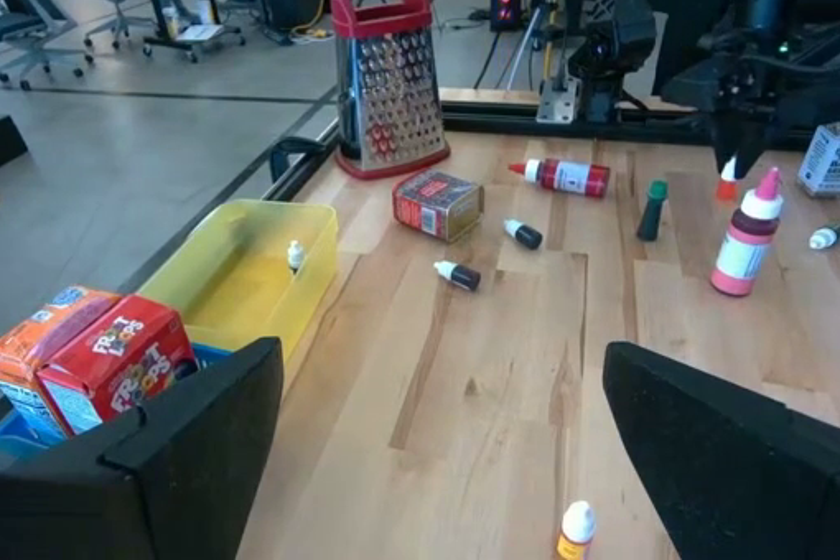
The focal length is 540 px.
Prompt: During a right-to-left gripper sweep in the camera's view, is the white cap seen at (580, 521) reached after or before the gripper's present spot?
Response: before

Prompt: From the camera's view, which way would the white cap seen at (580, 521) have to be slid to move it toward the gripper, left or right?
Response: left

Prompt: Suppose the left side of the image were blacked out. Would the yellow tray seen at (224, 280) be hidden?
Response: yes

